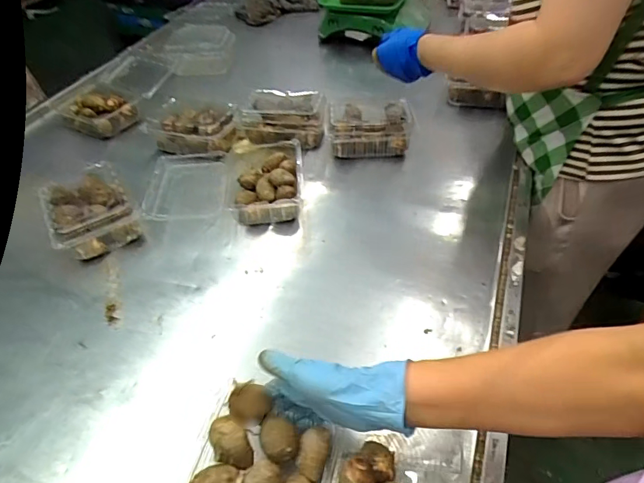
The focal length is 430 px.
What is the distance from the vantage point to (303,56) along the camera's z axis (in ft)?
3.837

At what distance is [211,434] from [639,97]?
683 mm

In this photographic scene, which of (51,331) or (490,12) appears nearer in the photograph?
(51,331)

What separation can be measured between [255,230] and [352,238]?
0.166 m

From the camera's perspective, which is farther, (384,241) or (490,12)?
(490,12)

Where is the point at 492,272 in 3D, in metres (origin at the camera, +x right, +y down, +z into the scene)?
(0.255, 0.046, 0.639)

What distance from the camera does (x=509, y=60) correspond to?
1.811ft

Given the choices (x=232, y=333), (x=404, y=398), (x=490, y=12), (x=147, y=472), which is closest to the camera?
(x=404, y=398)

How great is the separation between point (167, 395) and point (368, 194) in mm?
449

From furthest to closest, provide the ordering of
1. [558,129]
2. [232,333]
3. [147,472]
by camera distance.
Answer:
1. [558,129]
2. [232,333]
3. [147,472]

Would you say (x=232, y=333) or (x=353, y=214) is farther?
(x=353, y=214)

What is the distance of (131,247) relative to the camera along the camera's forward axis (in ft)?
2.303

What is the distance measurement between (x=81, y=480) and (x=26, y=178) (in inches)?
29.56

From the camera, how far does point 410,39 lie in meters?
0.672

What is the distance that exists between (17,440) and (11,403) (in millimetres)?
53

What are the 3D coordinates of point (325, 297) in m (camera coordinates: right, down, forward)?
(0.005, 0.081, 0.612)

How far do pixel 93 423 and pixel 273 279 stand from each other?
0.944 feet

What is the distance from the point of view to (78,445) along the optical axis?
480mm

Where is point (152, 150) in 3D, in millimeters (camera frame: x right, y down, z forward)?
(-364, -195, 915)

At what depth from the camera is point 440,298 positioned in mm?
606

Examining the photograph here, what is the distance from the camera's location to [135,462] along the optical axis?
0.468 metres

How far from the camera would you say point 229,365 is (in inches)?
21.39

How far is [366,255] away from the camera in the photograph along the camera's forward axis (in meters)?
0.666
